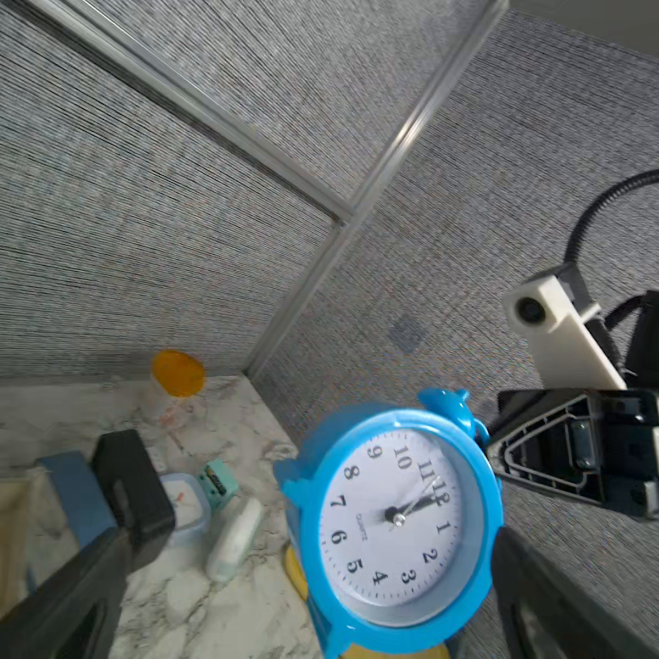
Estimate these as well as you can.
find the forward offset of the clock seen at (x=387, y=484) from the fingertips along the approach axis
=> About 6.8 cm, forward only.
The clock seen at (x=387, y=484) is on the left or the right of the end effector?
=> I'd say right.
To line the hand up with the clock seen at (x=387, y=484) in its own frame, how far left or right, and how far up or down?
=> Move the gripper 4.1 cm to the right and 5.4 cm down.
